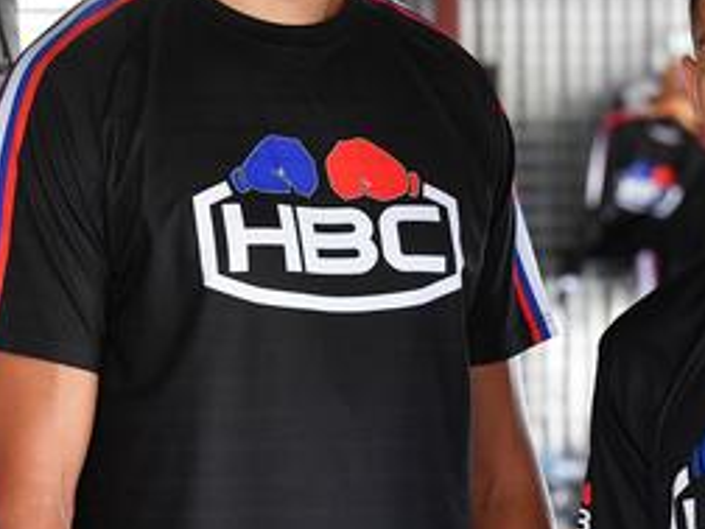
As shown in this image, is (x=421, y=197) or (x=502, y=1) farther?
(x=502, y=1)

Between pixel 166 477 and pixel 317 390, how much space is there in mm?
173

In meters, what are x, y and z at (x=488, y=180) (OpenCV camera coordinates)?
(0.15, -0.09, 2.32)

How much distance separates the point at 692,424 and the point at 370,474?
1.21ft

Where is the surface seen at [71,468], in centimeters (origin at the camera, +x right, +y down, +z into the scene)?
(-27, 20, 208)

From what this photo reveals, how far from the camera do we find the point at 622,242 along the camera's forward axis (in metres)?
9.14

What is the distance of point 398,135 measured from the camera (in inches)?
88.0

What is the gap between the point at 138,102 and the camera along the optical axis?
2140 millimetres

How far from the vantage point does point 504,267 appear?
2.37 metres

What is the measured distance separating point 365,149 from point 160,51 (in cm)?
24

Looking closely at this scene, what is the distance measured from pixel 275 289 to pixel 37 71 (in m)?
0.32

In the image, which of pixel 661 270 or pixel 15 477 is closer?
pixel 15 477

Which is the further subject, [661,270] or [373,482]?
[661,270]

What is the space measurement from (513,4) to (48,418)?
7.88 m

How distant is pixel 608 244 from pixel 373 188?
7060 millimetres

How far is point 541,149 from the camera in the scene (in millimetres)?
9868

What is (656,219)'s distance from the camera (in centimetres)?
900

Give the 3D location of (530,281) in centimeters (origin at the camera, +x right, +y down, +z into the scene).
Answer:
(21, 2, 243)

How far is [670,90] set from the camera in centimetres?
924

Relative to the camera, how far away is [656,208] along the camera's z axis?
29.4ft

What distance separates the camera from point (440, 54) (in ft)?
7.69
